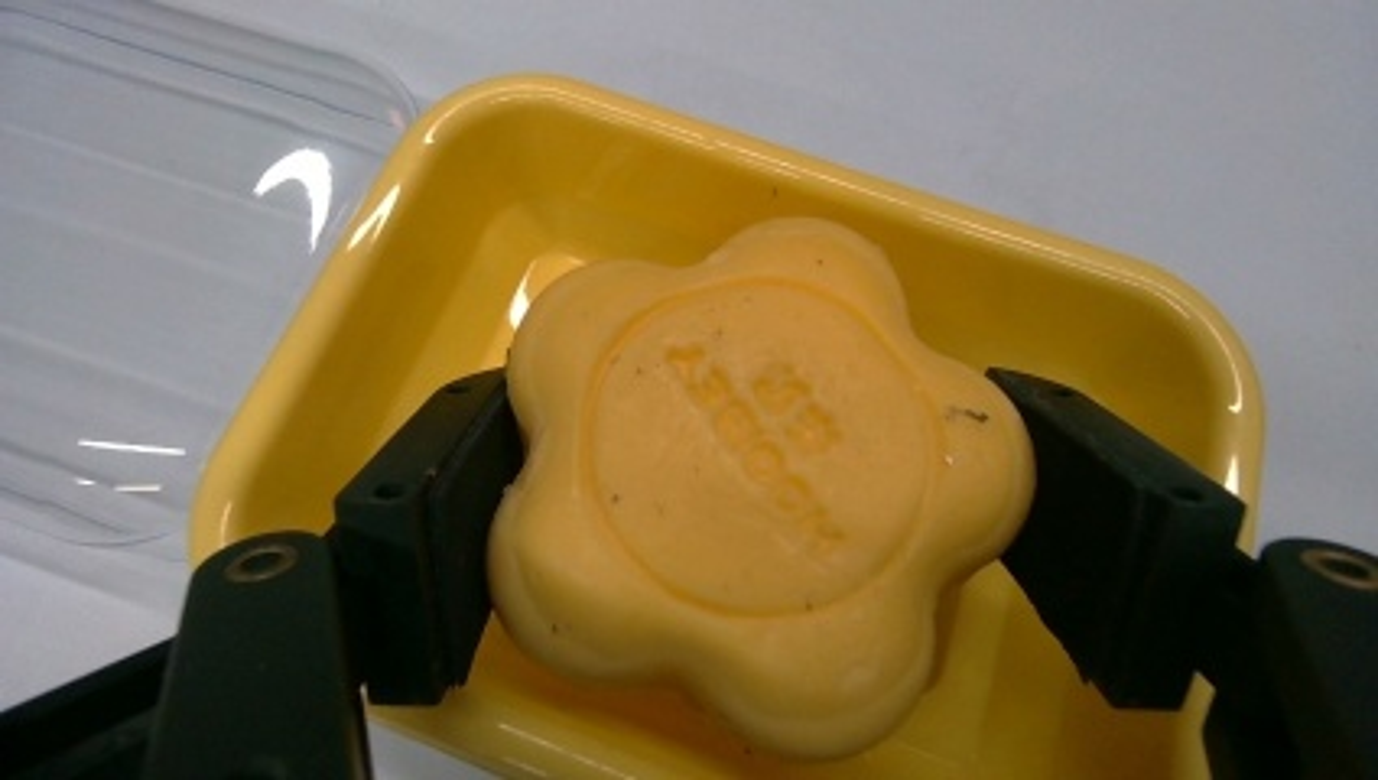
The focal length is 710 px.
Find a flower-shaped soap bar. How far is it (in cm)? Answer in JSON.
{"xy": [771, 485], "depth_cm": 6.7}
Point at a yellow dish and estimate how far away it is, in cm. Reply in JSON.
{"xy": [547, 177], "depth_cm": 11.8}
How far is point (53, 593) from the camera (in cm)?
11.8
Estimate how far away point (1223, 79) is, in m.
0.157
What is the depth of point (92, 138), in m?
0.145
